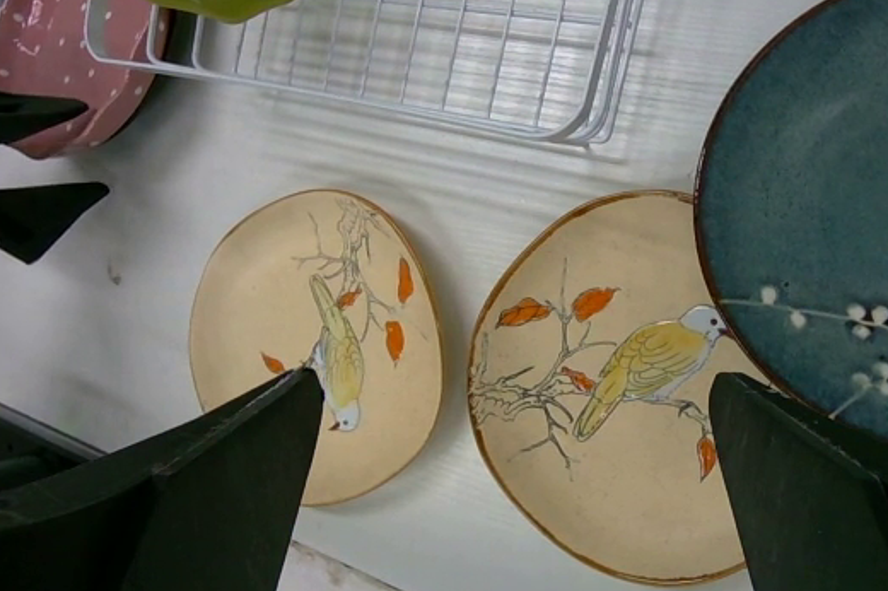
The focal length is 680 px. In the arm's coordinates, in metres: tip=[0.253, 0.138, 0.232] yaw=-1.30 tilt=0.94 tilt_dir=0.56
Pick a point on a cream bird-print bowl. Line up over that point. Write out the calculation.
Cream bird-print bowl: at (603, 344)
Spot straight below the gripper: (669, 339)
Error right in the image ≈ -0.036 m
Error up in the image ≈ -0.003 m
Image right, in the arm's axes = (cos(yaw), sin(yaw)) = (cos(-1.30), sin(-1.30)) = (0.267, -0.964)
Image up, in the arm's axes = (-sin(yaw), cos(yaw)) = (0.964, 0.267)
Move = error right × image right + error up × image up = -0.036 × (0.267, -0.964) + (-0.003) × (0.964, 0.267) = (-0.013, 0.034) m
Target = tip + move = (0.253, 0.138) + (-0.013, 0.034) = (0.240, 0.172) m
Length of the move = √((-0.013)² + 0.034²) = 0.036 m
Lined up before moving (within 0.02 m)? 0.036 ≥ 0.02, so no
